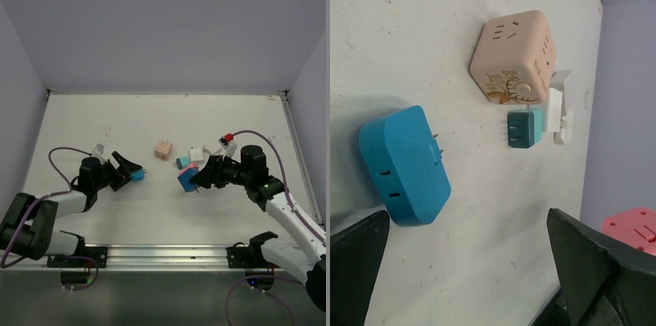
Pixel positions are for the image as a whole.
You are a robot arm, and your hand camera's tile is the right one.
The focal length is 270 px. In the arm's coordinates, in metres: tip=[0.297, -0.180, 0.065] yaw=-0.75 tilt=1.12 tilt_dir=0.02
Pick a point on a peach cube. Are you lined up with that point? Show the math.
Peach cube: pixel (515, 55)
Spot straight below the gripper: (432, 204)
Offset right in the image ≈ 0.080 m
Offset up in the image ≈ 0.100 m
Image right, in the arm's axes = (cos(yaw), sin(yaw)) = (cos(-0.75), sin(-0.75)) = (0.732, -0.682)
Image up, in the arm's axes = (-sin(yaw), cos(yaw)) = (0.682, 0.732)
Move = offset right * image right + offset up * image up = 0.080 * (0.732, -0.682) + 0.100 * (0.682, 0.732) = (0.127, 0.019) m
New position = tip + move = (0.297, -0.180) + (0.127, 0.019) = (0.424, -0.161) m
Distance to move = sqrt(0.127^2 + 0.019^2) = 0.128 m
Lined up (within 0.02 m)? 0.128 >= 0.02, so no
